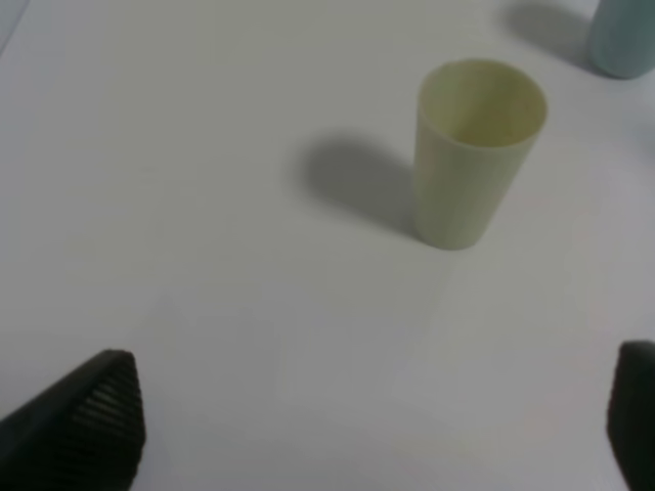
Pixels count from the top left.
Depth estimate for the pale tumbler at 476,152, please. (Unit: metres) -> 0.292
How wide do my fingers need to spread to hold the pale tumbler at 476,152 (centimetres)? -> 5.7
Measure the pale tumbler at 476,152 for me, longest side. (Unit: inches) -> 4.3
